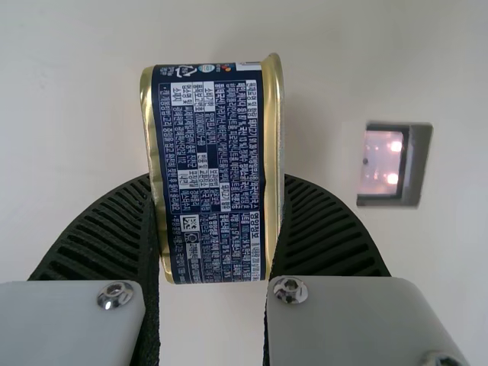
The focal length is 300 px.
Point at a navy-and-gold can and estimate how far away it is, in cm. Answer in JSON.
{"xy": [212, 116], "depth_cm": 9.7}
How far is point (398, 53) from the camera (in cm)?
19.9
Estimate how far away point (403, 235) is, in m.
0.231
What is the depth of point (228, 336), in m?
0.227
